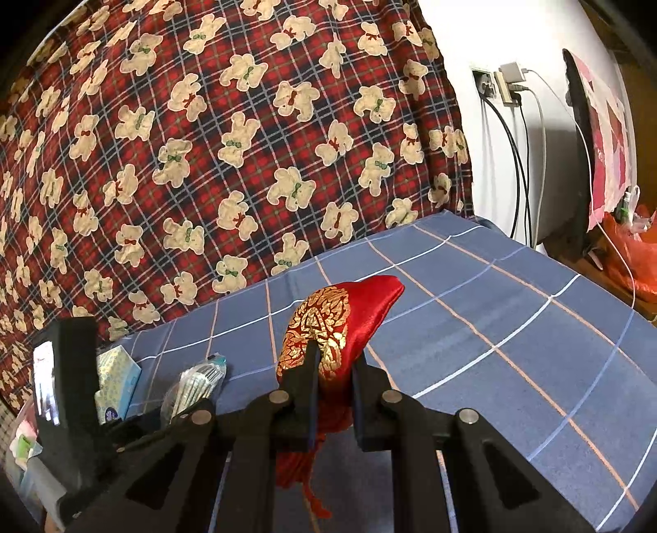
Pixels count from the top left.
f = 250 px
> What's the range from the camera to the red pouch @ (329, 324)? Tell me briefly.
The red pouch @ (329, 324) has a depth from the camera of 10.9 centimetres.
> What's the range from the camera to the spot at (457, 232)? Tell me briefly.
The spot at (457, 232) has a depth from the camera of 35.9 centimetres.
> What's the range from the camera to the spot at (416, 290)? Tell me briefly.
The spot at (416, 290) has a depth from the camera of 27.6 centimetres.
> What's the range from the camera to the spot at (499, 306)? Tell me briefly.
The spot at (499, 306) has a depth from the camera of 20.8 centimetres.
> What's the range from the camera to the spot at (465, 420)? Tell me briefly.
The spot at (465, 420) has a depth from the camera of 6.0 centimetres.
